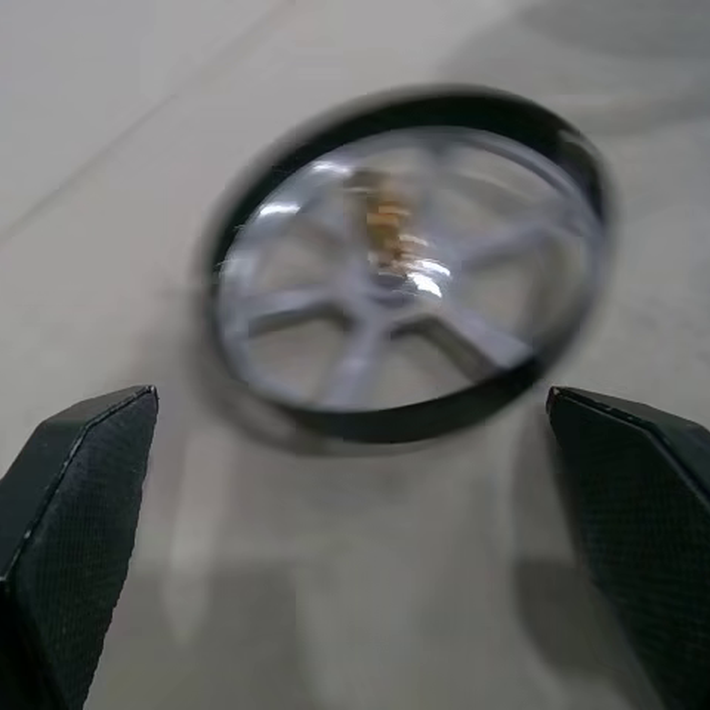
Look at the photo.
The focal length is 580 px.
true width of the round silvery-grey metal motor assembly at [406, 266]:
3.5 inches
